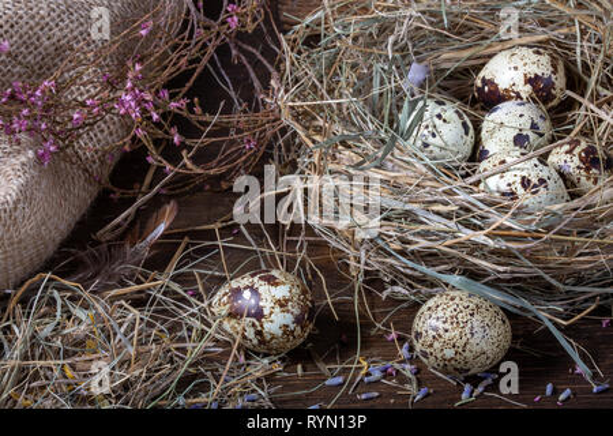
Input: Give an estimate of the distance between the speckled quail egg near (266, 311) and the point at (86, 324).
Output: 62 millimetres.
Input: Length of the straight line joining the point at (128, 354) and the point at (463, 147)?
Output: 136 millimetres.
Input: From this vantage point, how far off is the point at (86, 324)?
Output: 409 millimetres.
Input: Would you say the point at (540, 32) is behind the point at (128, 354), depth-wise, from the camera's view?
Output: Yes.
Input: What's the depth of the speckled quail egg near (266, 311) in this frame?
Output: 391 millimetres.
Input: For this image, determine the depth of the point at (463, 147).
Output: 436 millimetres.
